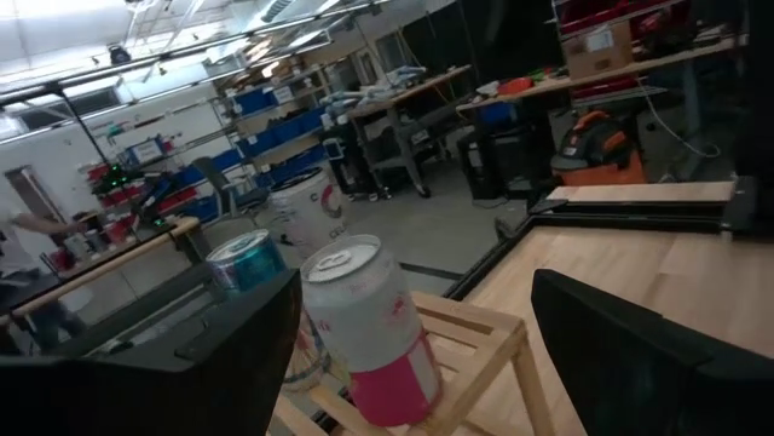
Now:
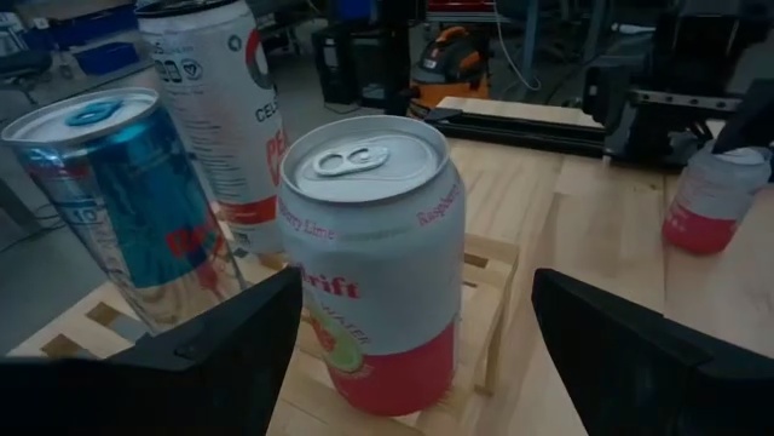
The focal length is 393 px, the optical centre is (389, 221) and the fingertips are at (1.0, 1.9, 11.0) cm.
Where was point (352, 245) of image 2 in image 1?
[328, 302]
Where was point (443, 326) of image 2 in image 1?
[400, 354]
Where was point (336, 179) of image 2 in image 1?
[325, 270]
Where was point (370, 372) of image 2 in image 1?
[358, 386]
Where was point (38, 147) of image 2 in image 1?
[218, 262]
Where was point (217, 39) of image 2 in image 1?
[305, 196]
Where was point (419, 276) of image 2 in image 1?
[365, 319]
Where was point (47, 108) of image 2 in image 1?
[227, 243]
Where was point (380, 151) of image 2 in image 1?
[347, 255]
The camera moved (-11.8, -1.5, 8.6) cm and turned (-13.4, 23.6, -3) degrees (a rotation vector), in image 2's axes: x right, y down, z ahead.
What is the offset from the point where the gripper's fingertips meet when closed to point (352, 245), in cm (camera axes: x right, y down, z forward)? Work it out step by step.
Match in image 1: (328, 302)
Lens distortion: small
With the camera's turn undone = (328, 302) rotated by (13.4, -23.6, 3) degrees = (140, 205)
Disparity in x = 140 - 352 = -212 px
Pixels from centre = 140 - 389 = -249 px
Depth = (focal length * move right - pixels from centre * move ahead) / disparity = (393 * (-11.8) - (-249) * 8.6) / (-212) = (-4637.4 - (-2141.4)) / (-212) = -2496 / (-212) = 11.8 cm
Right of the camera = (x - centre x) * depth / focal length = (352 - 389) * 11.8 / 393 = -1.1 cm
Down from the camera = (y - centre y) * depth / focal length = (245 - 221) * 11.8 / 393 = 0.7 cm
Offset = (right, down, depth) - fingertips = (-1.1, 0.7, 11.8) - (1.0, 1.9, 11.0) = (-2.1, -1.2, 0.8) cm
Between the fingers? maybe
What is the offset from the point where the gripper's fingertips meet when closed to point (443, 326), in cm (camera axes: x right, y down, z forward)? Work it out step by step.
Match in image 1: (400, 354)
Lens distortion: small
With the camera's turn undone = (400, 354) rotated by (13.4, -23.6, 3) degrees = (228, 259)
Disparity in x = 228 - 443 = -215 px
Pixels from centre = 228 - 389 = -161 px
Depth = (focal length * move right - pixels from centre * move ahead) / disparity = (393 * (-11.8) - (-161) * 8.6) / (-215) = (-4637.4 - (-1384.6)) / (-215) = -3252.8 / (-215) = 15.1 cm
Right of the camera = (x - centre x) * depth / focal length = (443 - 389) * 15.1 / 393 = 2.1 cm
Down from the camera = (y - centre y) * depth / focal length = (326 - 221) * 15.1 / 393 = 4.0 cm
Offset = (right, down, depth) - fingertips = (2.1, 4.0, 15.1) - (1.0, 1.9, 11.0) = (1.1, 2.1, 4.1) cm
Between the fingers? no
